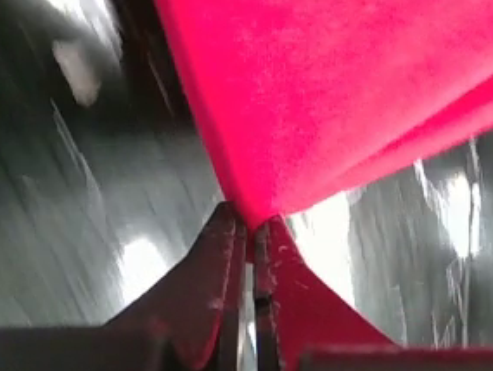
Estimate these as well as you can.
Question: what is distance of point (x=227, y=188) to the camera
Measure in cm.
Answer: 15.3

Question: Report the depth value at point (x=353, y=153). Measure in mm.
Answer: 168

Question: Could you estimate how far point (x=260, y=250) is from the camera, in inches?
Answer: 4.6

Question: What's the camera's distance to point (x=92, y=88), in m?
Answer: 0.143

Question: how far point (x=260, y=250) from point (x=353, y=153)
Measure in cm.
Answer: 6.1

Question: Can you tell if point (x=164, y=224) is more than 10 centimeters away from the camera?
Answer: yep

